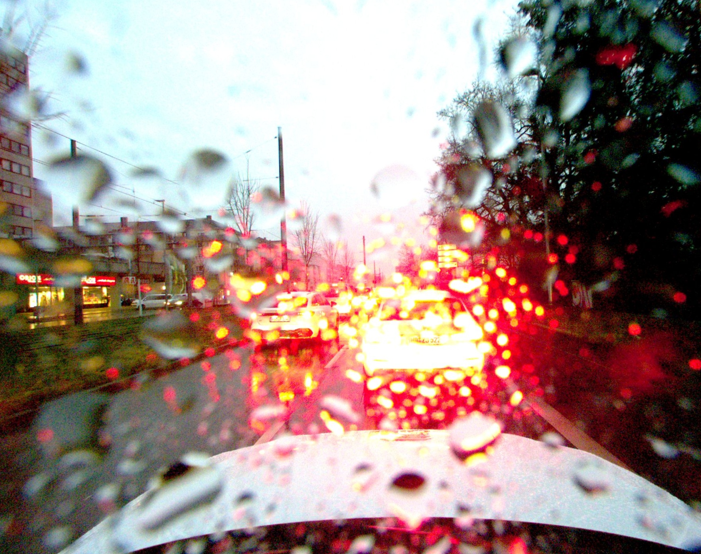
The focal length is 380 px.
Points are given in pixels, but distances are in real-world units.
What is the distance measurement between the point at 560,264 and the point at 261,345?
11.1 metres

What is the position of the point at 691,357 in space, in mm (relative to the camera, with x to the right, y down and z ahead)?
(5334, 1241, 5372)

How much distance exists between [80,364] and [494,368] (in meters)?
7.93

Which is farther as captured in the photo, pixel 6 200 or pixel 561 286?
pixel 6 200

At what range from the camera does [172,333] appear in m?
14.1

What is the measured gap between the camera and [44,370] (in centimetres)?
787

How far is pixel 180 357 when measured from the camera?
329 inches

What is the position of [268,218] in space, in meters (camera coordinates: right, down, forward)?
(-3.24, -2.38, 16.21)

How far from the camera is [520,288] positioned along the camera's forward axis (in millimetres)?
18704

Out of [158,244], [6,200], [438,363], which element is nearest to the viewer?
[438,363]

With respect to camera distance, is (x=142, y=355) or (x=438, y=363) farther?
(x=142, y=355)

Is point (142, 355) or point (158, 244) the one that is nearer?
point (142, 355)

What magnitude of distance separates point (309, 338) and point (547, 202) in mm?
9225

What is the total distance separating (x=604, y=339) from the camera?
790 cm

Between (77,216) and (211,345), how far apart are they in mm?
17387

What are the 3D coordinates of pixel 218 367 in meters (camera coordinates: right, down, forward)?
(-2.52, 1.74, 7.79)

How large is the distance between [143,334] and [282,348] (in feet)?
23.6

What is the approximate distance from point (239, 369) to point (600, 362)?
8.14m

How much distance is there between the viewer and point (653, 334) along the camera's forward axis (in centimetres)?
628

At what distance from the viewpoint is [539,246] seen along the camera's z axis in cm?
1469

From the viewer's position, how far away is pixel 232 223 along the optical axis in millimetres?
15393

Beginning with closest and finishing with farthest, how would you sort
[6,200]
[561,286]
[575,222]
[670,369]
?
[670,369]
[575,222]
[561,286]
[6,200]

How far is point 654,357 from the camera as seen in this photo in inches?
247
